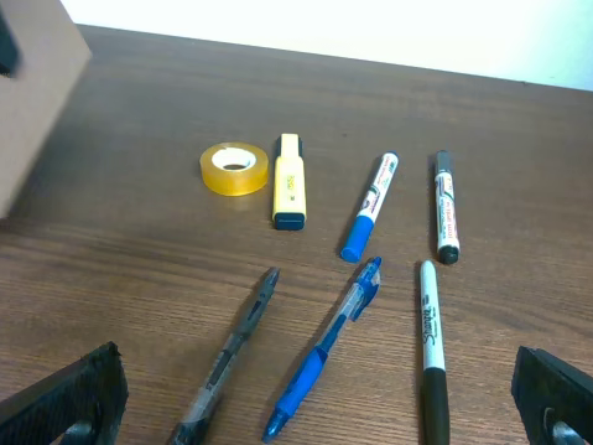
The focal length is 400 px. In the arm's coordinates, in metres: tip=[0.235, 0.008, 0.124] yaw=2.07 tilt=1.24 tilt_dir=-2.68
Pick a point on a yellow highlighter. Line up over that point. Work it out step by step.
Yellow highlighter: at (290, 215)
Where the gripper would land: below the image
Error right in the image: about -0.015 m
Error up in the image: about 0.182 m
Image right, in the arm's axes = (cos(yaw), sin(yaw)) = (cos(2.07), sin(2.07)) = (-0.479, 0.878)
Image up, in the arm's axes = (-sin(yaw), cos(yaw)) = (-0.878, -0.479)
Move = error right * image right + error up * image up = -0.015 * (-0.479, 0.878) + 0.182 * (-0.878, -0.479) = (-0.153, -0.100) m
New position = tip + move = (0.235, 0.008) + (-0.153, -0.100) = (0.082, -0.092) m
Distance to move = sqrt((-0.153)^2 + (-0.100)^2) = 0.183 m
Lined up before moving (within 0.02 m)? 0.183 >= 0.02, so no
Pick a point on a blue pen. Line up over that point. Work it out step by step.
Blue pen: at (358, 298)
Where the gripper would land: below the image
Error right in the image: about 0.035 m
Error up in the image: about 0.114 m
Image right, in the arm's axes = (cos(yaw), sin(yaw)) = (cos(2.07), sin(2.07)) = (-0.479, 0.878)
Image up, in the arm's axes = (-sin(yaw), cos(yaw)) = (-0.878, -0.479)
Move = error right * image right + error up * image up = 0.035 * (-0.479, 0.878) + 0.114 * (-0.878, -0.479) = (-0.117, -0.024) m
New position = tip + move = (0.235, 0.008) + (-0.117, -0.024) = (0.118, -0.016) m
Distance to move = sqrt((-0.117)^2 + (-0.024)^2) = 0.119 m
Lined up before moving (within 0.02 m)? 0.119 >= 0.02, so no
